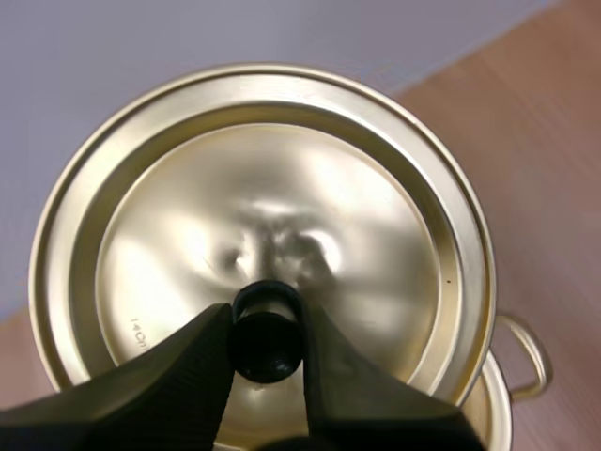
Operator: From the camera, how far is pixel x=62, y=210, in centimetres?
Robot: 13.6 centimetres
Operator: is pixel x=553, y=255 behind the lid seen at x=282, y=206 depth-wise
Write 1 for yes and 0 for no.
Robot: 1
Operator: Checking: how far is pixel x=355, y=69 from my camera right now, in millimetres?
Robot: 373 millimetres
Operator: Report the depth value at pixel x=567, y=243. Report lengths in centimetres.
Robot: 30.2 centimetres
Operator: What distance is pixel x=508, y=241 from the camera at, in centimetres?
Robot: 31.2 centimetres
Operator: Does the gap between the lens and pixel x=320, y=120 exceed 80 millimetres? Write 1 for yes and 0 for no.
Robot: 1
